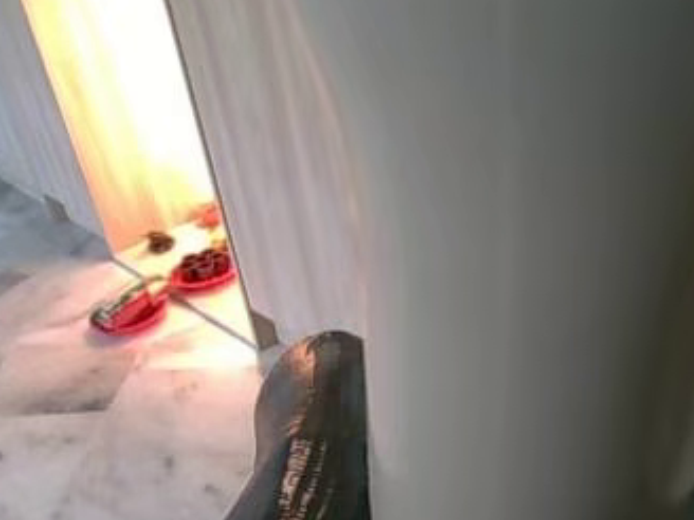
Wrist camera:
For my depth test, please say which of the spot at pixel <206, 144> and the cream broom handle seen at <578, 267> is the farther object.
It would be the spot at pixel <206, 144>.
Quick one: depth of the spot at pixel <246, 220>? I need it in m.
Approximately 1.4 m.
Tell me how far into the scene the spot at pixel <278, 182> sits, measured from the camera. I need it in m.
Approximately 1.3 m.
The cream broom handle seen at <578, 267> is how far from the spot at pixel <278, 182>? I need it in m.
Just about 1.2 m.
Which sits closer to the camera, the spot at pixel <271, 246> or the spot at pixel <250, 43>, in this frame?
It looks like the spot at pixel <250, 43> is nearer.
